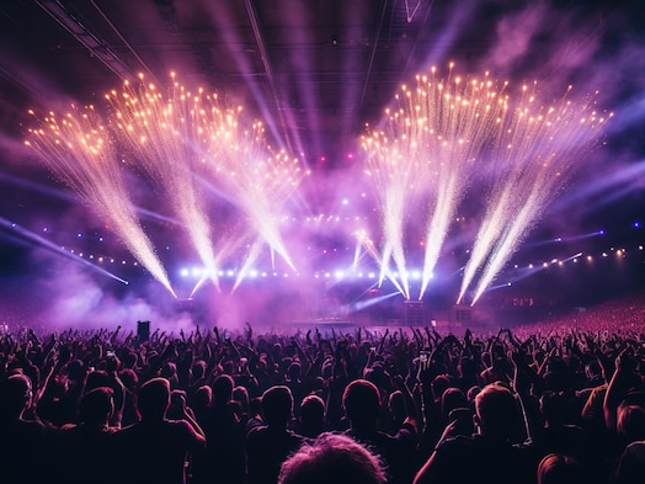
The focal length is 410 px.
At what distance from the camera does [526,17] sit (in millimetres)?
11634

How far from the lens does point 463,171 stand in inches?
832

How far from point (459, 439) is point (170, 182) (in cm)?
2139

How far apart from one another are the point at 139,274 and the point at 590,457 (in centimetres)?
2552

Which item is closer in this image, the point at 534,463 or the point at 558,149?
the point at 534,463

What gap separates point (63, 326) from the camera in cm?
2151

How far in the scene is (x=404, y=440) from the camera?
2688 mm

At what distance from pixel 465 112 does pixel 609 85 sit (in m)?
4.85

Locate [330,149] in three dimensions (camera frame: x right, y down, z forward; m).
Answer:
(0.41, -4.80, 21.41)

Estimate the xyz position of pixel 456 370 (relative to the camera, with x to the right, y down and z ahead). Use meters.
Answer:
(2.11, 2.02, 6.52)

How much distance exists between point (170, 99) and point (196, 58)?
3.59 metres

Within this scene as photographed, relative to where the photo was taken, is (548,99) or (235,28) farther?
(548,99)

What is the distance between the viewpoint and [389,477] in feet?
8.32

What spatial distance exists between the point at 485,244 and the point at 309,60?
53.5 feet

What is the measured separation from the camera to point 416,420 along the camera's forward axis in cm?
349

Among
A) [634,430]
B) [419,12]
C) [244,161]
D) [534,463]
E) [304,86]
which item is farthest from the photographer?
[244,161]

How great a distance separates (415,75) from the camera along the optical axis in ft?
47.9

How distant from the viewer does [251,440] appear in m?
2.76

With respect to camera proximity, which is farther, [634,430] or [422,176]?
[422,176]

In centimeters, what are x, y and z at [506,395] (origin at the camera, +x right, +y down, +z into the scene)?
(102, 85, 229)

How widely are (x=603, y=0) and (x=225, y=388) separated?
1347cm

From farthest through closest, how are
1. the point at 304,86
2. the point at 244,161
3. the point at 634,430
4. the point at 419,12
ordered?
the point at 244,161 → the point at 304,86 → the point at 419,12 → the point at 634,430

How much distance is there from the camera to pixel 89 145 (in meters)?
18.3
